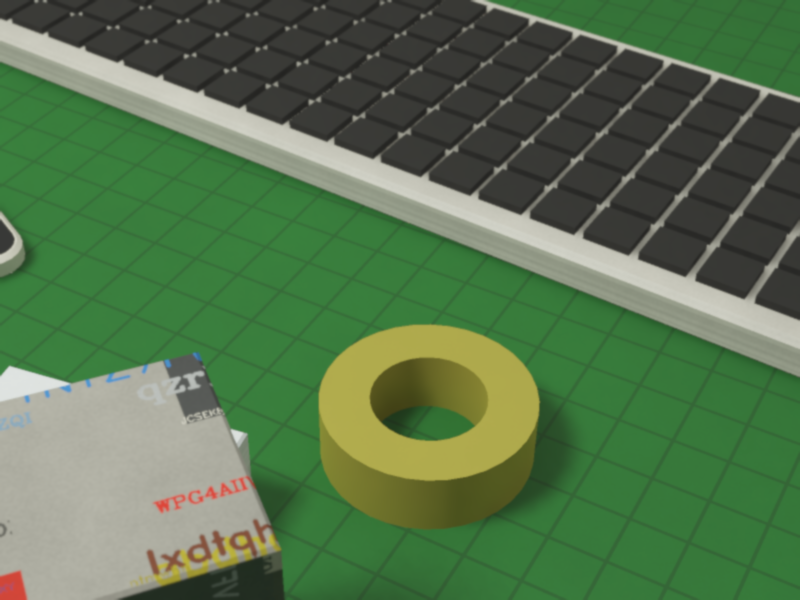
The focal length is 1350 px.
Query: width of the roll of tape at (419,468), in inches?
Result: 2.2 inches
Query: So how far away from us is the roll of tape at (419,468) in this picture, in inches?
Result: 13.5 inches
